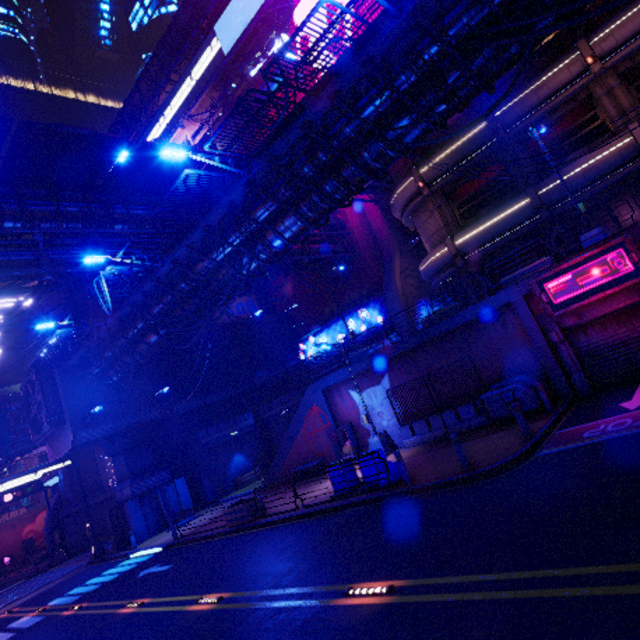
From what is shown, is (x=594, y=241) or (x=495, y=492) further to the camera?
(x=594, y=241)

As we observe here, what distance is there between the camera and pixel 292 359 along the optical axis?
4497cm

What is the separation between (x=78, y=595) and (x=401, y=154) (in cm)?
2490

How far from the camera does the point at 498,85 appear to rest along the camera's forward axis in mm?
21886

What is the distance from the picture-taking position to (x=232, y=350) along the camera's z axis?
42.0 metres

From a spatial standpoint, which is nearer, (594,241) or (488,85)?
(488,85)

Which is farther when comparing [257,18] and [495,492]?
[257,18]

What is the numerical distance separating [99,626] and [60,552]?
3554 centimetres

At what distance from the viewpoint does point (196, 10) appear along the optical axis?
150ft

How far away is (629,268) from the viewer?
45.9 feet

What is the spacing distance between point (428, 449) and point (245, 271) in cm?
1150

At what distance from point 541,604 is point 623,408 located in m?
8.87

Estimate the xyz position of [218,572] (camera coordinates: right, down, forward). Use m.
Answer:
(-3.17, 8.10, 15.99)

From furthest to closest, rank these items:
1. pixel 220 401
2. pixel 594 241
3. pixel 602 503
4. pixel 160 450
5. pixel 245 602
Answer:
pixel 220 401, pixel 160 450, pixel 594 241, pixel 245 602, pixel 602 503

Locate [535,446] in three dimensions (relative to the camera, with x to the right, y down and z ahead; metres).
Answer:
(6.32, 3.63, 12.84)

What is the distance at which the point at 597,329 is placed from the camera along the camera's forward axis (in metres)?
15.9

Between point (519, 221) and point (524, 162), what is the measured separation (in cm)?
307

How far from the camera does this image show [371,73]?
526 inches

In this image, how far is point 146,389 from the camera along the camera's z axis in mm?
35147

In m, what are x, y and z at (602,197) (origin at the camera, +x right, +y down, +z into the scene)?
(13.45, -5.80, 19.40)

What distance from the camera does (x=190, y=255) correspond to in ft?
71.6

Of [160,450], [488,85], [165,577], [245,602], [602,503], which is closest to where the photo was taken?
[602,503]

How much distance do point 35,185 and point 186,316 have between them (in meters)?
9.74
